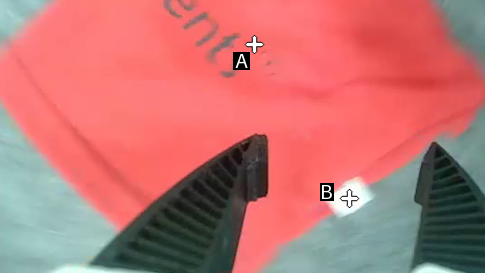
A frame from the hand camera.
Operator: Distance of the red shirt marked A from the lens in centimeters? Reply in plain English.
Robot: Close to 19.6 centimeters.
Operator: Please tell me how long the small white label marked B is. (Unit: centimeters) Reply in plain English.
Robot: 2.3 centimeters, roughly.
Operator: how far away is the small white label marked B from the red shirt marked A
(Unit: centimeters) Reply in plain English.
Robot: Estimated: 9.6 centimeters.
